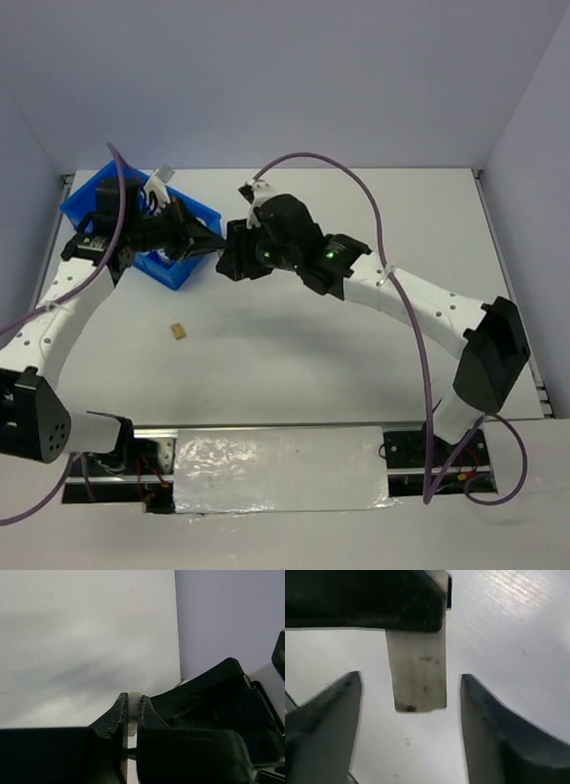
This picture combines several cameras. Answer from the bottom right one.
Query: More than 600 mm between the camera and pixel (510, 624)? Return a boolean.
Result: False
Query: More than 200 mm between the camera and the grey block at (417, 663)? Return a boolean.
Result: False
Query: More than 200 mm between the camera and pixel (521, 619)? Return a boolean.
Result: True
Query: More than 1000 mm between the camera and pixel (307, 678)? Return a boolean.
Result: False
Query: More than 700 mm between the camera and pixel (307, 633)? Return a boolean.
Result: False
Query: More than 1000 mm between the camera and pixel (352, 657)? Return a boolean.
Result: False
